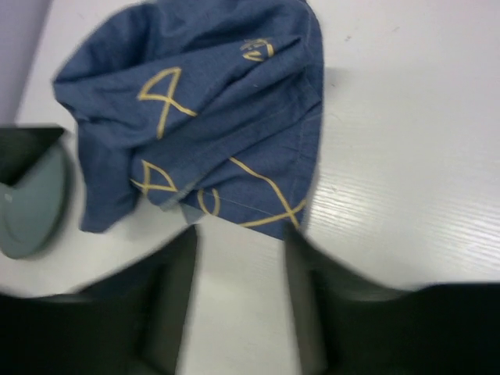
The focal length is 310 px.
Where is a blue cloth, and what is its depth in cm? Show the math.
Pixel: (193, 97)
Opposite edges: (75, 119), (321, 119)
Size in the image = 321 - 75 = 246 px
Real size: about 23.4 cm
Depth = focal length * real size / size in the image = 310 * 23.4 / 246 = 29.5 cm
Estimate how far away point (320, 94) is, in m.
0.307
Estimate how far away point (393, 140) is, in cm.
26.9
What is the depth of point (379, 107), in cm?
28.0
